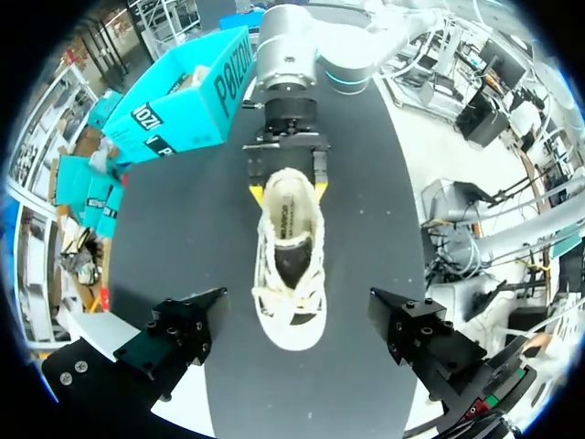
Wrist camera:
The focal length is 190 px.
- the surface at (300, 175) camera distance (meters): 0.290
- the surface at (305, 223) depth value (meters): 0.281
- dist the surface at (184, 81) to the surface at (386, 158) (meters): 0.700
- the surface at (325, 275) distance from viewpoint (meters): 0.288
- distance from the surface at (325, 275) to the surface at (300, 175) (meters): 0.159
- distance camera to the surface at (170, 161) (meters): 0.356
